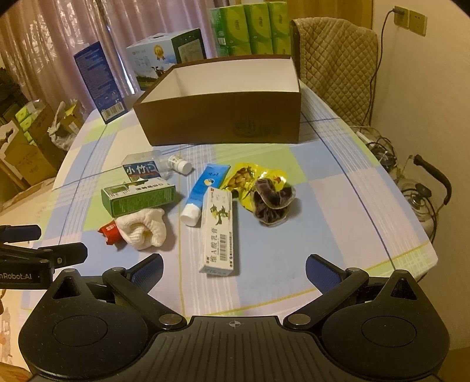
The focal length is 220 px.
If the arm adds an item to the left end of the row formed by the blue tube and the red candy wrapper, which one does it go next to, the red candy wrapper or the blue tube? -> the red candy wrapper
If someone who confuses left with right were asked to point at the object on the left here, which would they point at, the red candy wrapper or the blue tube? -> the blue tube
